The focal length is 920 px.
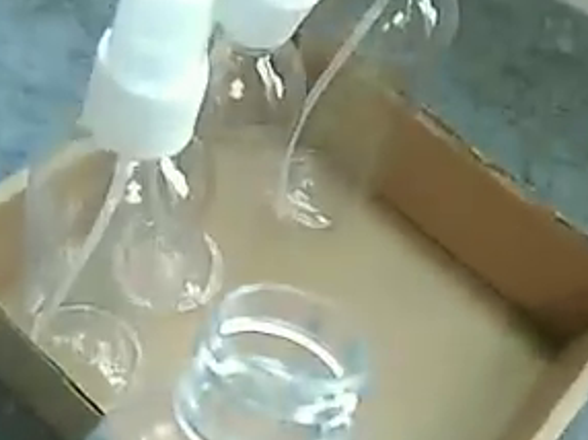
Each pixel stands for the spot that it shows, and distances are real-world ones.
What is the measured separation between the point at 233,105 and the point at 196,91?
0.05 meters

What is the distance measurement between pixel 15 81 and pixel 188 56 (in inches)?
6.82

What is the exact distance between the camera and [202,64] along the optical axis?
177 mm

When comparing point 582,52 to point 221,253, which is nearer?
point 221,253

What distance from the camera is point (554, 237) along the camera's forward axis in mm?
302

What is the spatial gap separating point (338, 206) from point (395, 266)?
0.03 meters

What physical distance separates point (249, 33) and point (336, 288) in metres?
0.12

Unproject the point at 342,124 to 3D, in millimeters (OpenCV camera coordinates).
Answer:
(15, -29, 289)

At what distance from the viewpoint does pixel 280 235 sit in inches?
12.34

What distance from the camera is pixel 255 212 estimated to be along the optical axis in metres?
0.32

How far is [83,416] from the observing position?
22.7 centimetres

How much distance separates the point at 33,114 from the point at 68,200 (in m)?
0.12

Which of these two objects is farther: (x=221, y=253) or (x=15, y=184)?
(x=221, y=253)

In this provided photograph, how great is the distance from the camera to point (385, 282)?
314mm

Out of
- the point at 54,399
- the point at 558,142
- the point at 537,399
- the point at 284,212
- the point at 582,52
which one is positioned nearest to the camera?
the point at 54,399

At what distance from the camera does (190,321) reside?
0.918 feet

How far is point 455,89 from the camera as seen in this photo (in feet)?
1.28

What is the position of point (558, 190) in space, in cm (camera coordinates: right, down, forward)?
(10.2, -1.1, 37.0)

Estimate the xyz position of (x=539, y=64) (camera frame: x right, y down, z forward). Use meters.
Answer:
(0.106, -0.066, 0.418)

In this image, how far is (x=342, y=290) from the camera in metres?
0.31

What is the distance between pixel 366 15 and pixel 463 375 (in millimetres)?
117

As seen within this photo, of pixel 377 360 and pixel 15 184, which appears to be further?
pixel 377 360

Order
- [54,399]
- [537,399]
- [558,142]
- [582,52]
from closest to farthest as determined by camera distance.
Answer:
[54,399] < [537,399] < [558,142] < [582,52]
